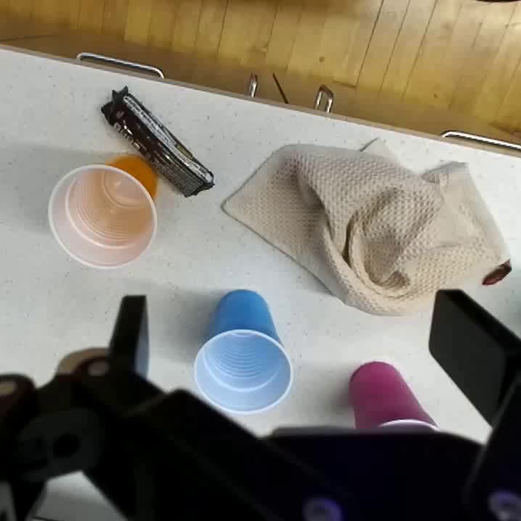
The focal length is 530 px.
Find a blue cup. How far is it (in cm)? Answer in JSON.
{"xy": [242, 370], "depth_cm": 52.1}
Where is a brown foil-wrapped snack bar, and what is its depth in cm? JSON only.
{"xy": [129, 116], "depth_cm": 49.7}
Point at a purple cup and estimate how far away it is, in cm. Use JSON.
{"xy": [386, 407], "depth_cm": 53.6}
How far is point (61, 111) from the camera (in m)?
0.523
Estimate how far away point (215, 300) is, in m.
0.591
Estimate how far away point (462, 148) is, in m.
0.505
